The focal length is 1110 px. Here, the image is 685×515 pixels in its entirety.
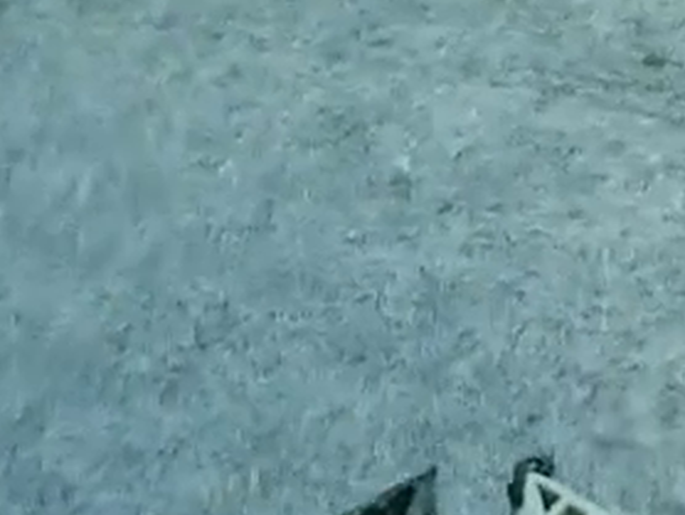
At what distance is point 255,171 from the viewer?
0.278m

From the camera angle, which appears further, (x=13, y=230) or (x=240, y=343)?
(x=13, y=230)

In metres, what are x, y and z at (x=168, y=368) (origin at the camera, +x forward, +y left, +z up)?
(0.259, 0.039, -0.025)

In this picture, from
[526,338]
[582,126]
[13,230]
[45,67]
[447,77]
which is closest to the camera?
[526,338]

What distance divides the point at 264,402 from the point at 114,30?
0.433 feet

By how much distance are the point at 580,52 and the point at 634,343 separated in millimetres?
77

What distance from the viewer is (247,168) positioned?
27.9cm

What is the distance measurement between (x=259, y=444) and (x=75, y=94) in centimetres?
12.7

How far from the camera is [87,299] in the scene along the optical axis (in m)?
0.279

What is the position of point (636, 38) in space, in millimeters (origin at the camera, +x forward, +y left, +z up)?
(251, -67, 50)

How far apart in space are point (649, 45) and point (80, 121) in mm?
152

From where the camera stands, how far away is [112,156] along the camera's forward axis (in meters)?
0.301

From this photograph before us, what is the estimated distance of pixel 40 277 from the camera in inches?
11.38

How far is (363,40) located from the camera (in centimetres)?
28.5

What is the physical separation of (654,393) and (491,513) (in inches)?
1.53

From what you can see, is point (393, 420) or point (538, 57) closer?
point (393, 420)

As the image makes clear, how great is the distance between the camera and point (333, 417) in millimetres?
235

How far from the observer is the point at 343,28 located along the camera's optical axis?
0.951 ft

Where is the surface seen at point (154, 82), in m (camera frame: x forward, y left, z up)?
(0.308, 0.049, 0.046)

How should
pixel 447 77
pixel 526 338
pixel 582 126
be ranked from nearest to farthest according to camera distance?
1. pixel 526 338
2. pixel 582 126
3. pixel 447 77

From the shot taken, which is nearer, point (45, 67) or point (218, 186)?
point (218, 186)

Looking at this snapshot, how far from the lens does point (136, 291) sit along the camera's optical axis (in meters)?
0.274

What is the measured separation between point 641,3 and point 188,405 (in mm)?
138
